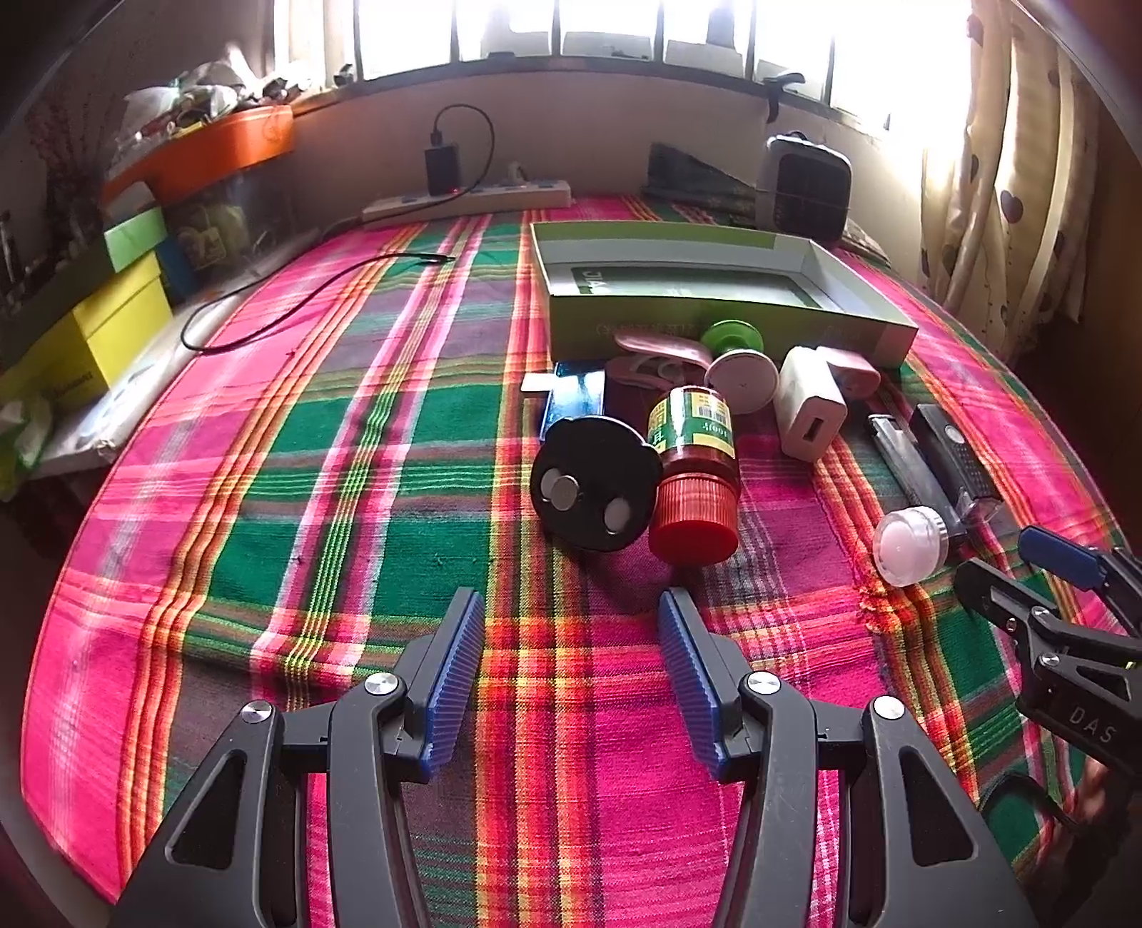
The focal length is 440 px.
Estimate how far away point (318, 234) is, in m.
0.47
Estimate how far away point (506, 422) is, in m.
0.18
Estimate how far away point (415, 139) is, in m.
0.44
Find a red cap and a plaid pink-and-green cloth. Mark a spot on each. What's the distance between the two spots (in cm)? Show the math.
Red cap: pixel (696, 513), depth ≈ 11.7 cm
Plaid pink-and-green cloth: pixel (295, 513), depth ≈ 14.8 cm
Gap in the image plane ≈ 14.2 cm
Depth gap = 14.8 − 11.7 = 3.1 cm
Straight-line distance = √(gap in the image plane² + depth gap²) = √(14.2² + 3.1²) = 14.5 cm
